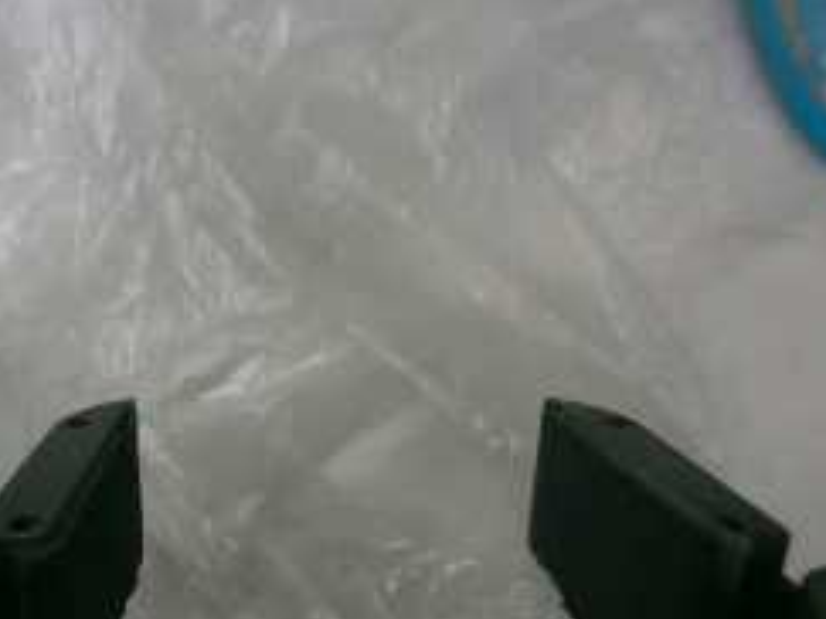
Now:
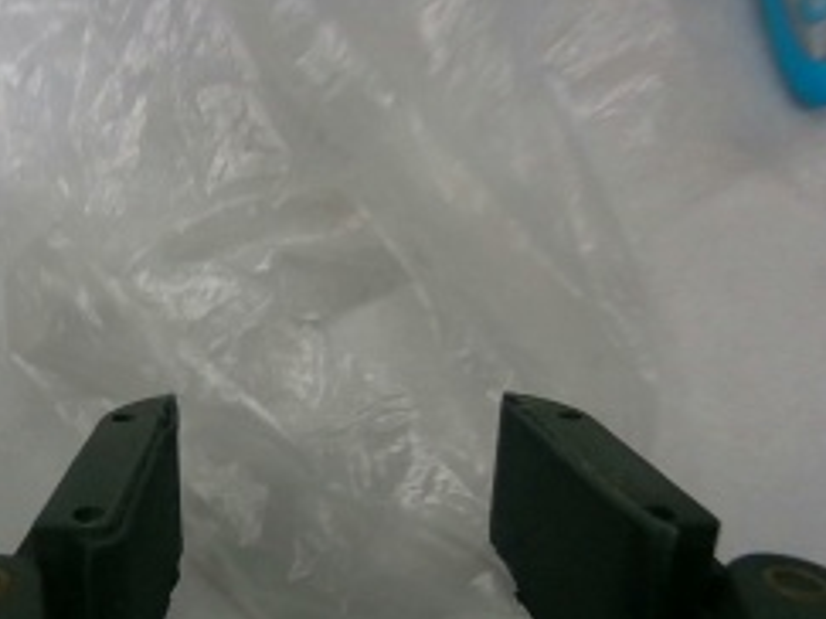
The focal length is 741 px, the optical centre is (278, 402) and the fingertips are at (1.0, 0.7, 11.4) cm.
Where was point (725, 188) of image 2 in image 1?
[763, 254]
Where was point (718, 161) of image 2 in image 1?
[753, 232]
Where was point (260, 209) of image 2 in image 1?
[267, 342]
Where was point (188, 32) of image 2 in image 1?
[181, 175]
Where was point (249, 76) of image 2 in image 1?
[245, 214]
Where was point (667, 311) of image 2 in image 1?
[720, 383]
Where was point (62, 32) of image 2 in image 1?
[58, 183]
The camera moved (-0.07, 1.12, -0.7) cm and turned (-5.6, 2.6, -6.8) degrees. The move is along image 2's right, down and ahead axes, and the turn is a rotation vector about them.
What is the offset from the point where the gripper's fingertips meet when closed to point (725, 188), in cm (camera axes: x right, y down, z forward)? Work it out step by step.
Same point in image 1: (763, 254)
Lens distortion: small
With the camera's turn undone = (763, 254) rotated by (5.6, -2.6, 6.8) degrees = (744, 239)
Parallax in y = 239 − 188 = 51 px
Pixels from centre = 239 − 402 = -163 px
Depth = (focal length × move down − pixels from centre × move ahead) ÷ parallax = (741 × 1.12 − (-163) × (-0.7)) ÷ 51 = (829.92 − 114.1) ÷ 51 = 715.82 ÷ 51 = 14.0 cm
Right of the camera = (x − centre x) × depth ÷ focal length = (725 − 278) × 14.0 ÷ 741 = 8.4 cm
Down from the camera = (y − centre y) × depth ÷ focal length = (188 − 402) × 14.0 ÷ 741 = -4.0 cm
Offset = (right, down, depth) − fingertips = (8.4, -4.0, 14.0) − (1.0, 0.7, 11.4) = (7.4, -4.7, 2.6) cm
Between the fingers? no
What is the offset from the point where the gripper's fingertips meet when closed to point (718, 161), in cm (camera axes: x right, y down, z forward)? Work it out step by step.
Same point in image 1: (753, 232)
Lens distortion: small
With the camera's turn undone = (753, 232) rotated by (5.6, -2.6, 6.8) degrees = (738, 216)
Parallax in y = 216 − 161 = 55 px
Pixels from centre = 216 − 402 = -186 px
Depth = (focal length × move down − pixels from centre × move ahead) ÷ parallax = (741 × 1.12 − (-186) × (-0.7)) ÷ 55 = (829.92 − 130.2) ÷ 55 = 699.72 ÷ 55 = 12.7 cm
Right of the camera = (x − centre x) × depth ÷ focal length = (718 − 278) × 12.7 ÷ 741 = 7.5 cm
Down from the camera = (y − centre y) × depth ÷ focal length = (161 − 402) × 12.7 ÷ 741 = -4.1 cm
Offset = (right, down, depth) − fingertips = (7.5, -4.1, 12.7) − (1.0, 0.7, 11.4) = (6.5, -4.8, 1.3) cm
Between the fingers? no
